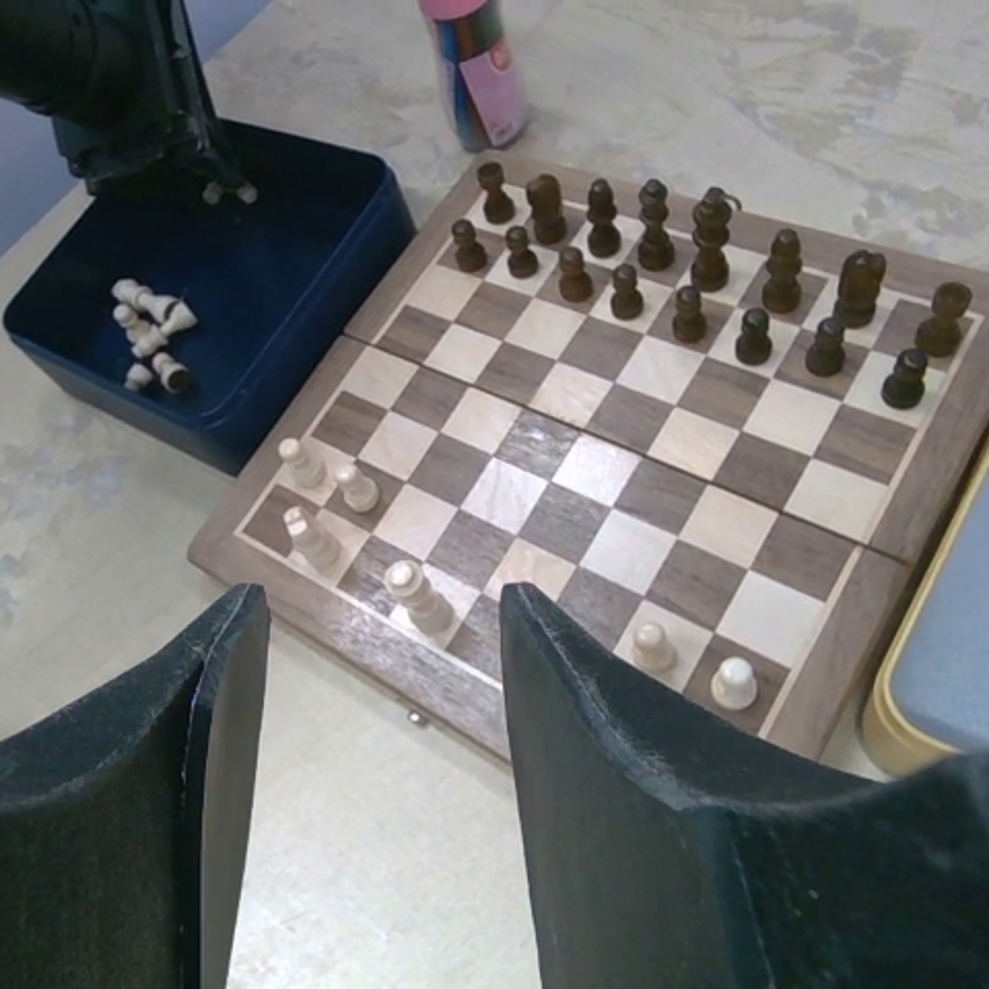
To line the gripper up with the dark blue tray seen at (x=275, y=266), it needs to move seven centimetres to the left.
Taken left-right from the claw, the board seen at (x=711, y=495) is located fourteen centimetres to the right.
